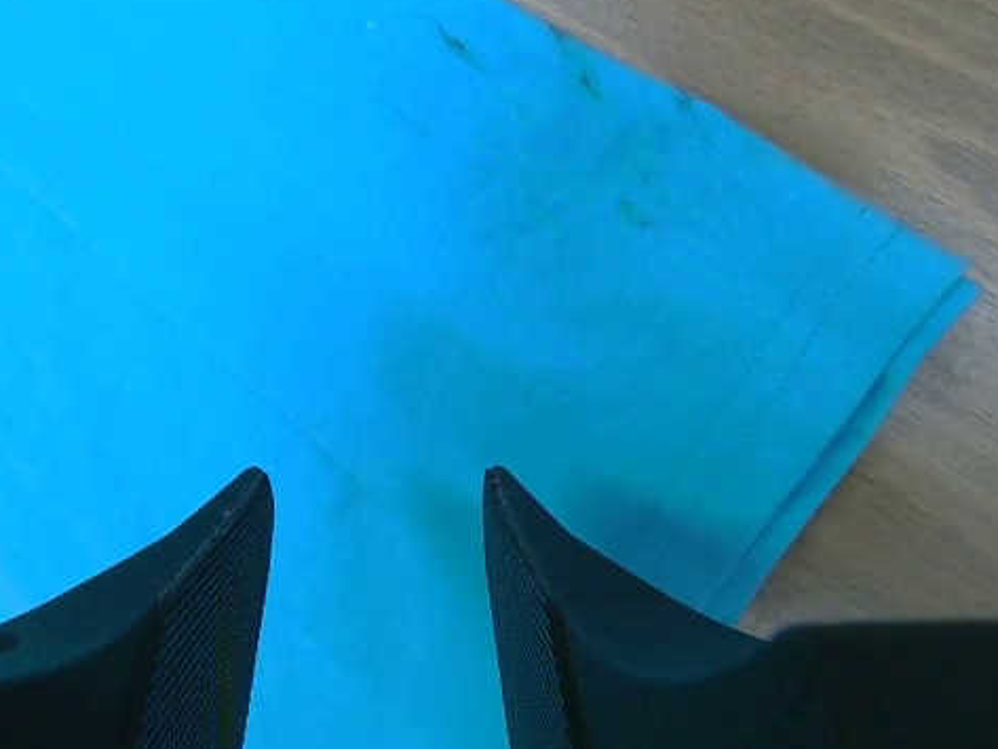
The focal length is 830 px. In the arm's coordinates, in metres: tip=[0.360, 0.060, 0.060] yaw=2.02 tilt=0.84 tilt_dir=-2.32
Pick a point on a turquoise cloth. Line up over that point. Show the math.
Turquoise cloth: pixel (144, 182)
Where the gripper would land: (451, 444)
Offset right in the picture ~ -0.081 m
Offset up in the picture ~ 0.063 m
Picture right, in the arm's axes = (cos(yaw), sin(yaw)) = (cos(2.02), sin(2.02)) = (-0.434, 0.901)
Picture up, in the arm's axes = (-sin(yaw), cos(yaw)) = (-0.901, -0.434)
Move = offset right * picture right + offset up * picture up = -0.081 * (-0.434, 0.901) + 0.063 * (-0.901, -0.434) = (-0.022, -0.100) m
Goal = tip + move = (0.360, 0.060) + (-0.022, -0.100) = (0.338, -0.040) m
Distance to move = sqrt((-0.022)**2 + (-0.100)**2) = 0.102 m
Lined up before moving (within 0.02 m)? 0.102 >= 0.02, so no
